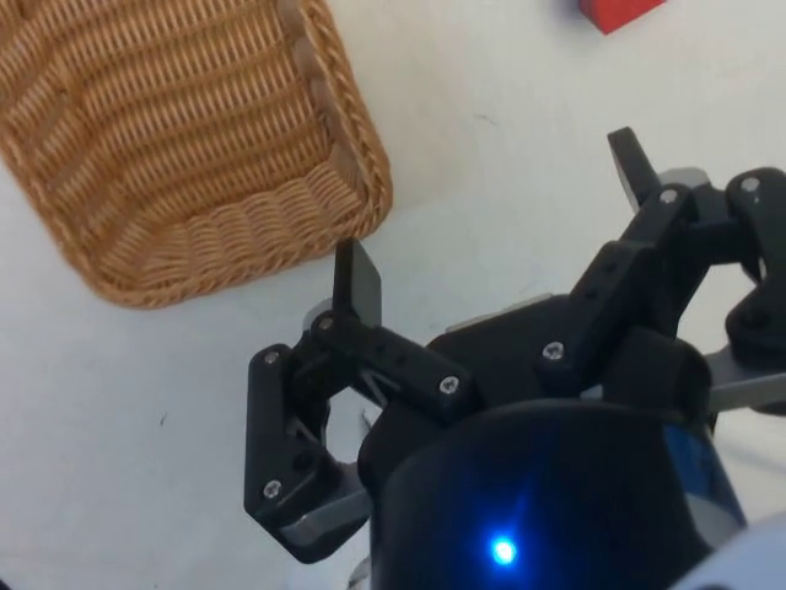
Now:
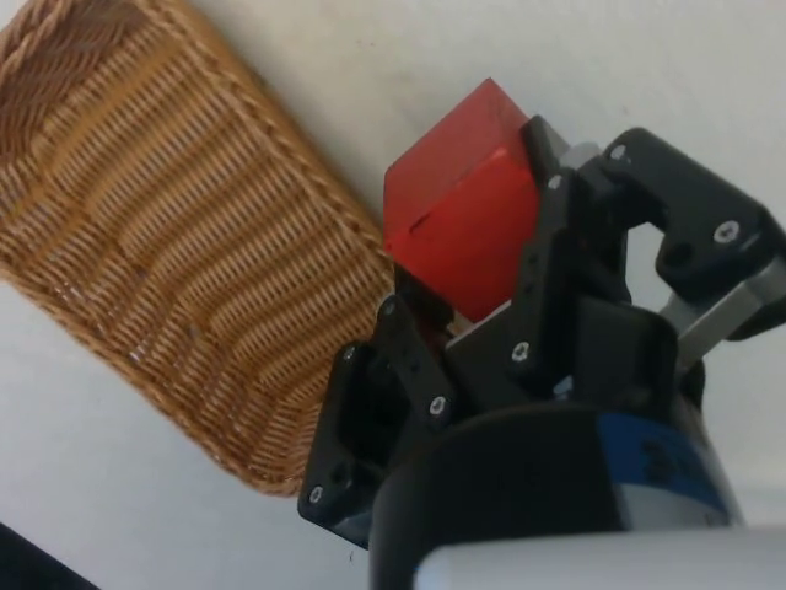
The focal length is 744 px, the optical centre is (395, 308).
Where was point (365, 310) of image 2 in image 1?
[264, 121]
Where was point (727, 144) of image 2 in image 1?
[626, 37]
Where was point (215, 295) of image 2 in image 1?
[101, 63]
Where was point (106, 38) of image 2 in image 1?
out of view
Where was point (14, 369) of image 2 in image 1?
out of view
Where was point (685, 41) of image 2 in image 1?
out of view
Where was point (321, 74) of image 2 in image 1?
out of view
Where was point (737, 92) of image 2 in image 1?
out of view
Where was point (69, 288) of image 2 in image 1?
out of view
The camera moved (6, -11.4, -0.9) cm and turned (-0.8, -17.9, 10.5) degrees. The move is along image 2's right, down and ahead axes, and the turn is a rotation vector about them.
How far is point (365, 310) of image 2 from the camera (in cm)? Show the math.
In image 1: (264, 121)
Lens distortion: small
With the camera's turn undone = (264, 121) rotated by (0.8, 17.9, -10.5) degrees = (464, 118)
Shift in y = 118 - 310 = -192 px
Pixels from centre = 118 - 308 = -190 px
Depth = (focal length * move down - pixels from centre * move ahead) / shift = (744 * (-11.4) - (-190) * (-0.9)) / (-192) = (-8481.6 - 171) / (-192) = -8652.6 / (-192) = 45.1 cm
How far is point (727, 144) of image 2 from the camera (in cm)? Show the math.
In image 1: (626, 37)
Lens distortion: small
With the camera's turn undone = (626, 37) rotated by (0.8, 17.9, -10.5) degrees = (851, -85)
Shift in y = -85 - 144 = -229 px
Pixels from centre = -85 - 308 = -393 px
Depth = (focal length * move down - pixels from centre * move ahead) / shift = (744 * (-11.4) - (-393) * (-0.9)) / (-229) = (-8481.6 - 353.7) / (-229) = -8835.3 / (-229) = 38.6 cm
